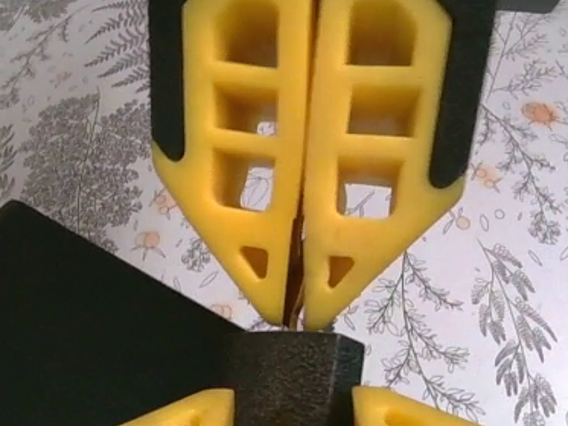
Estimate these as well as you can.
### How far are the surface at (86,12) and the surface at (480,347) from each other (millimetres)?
Roughly 416 millimetres.

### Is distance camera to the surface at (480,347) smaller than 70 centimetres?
yes

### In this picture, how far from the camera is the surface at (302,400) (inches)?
Depth: 3 inches.

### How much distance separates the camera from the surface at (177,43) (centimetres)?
I'd say 9 centimetres.

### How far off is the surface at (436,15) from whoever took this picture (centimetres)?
The surface at (436,15) sits about 9 centimetres away.

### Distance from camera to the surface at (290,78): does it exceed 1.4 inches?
yes

